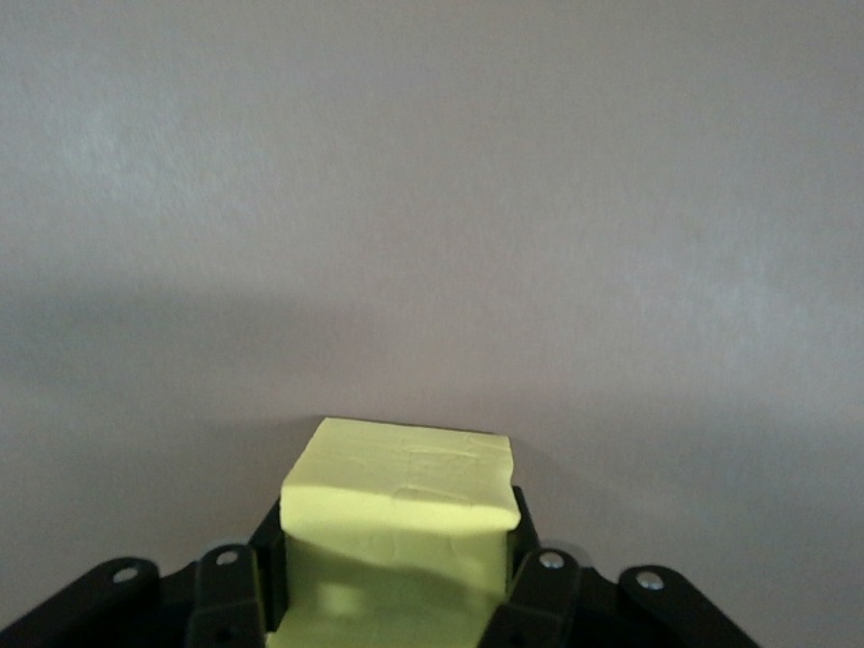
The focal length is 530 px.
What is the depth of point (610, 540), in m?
0.19
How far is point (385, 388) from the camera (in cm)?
18.7
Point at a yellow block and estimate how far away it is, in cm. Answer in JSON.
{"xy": [400, 513], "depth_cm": 12.7}
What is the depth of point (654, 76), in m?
0.18
